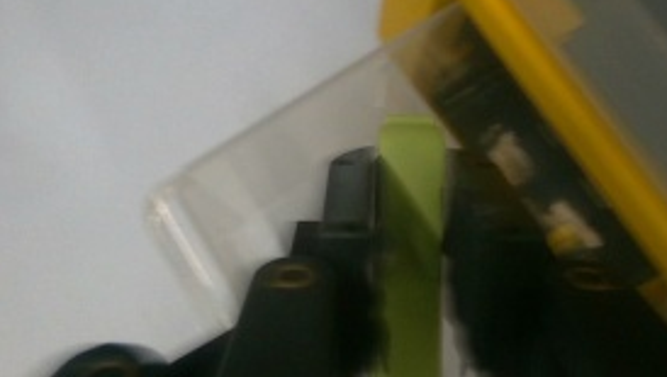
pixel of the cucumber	Not found.
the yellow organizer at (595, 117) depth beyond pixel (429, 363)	3.7 cm.
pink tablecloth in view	NO.
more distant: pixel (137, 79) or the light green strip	Pixel (137, 79).
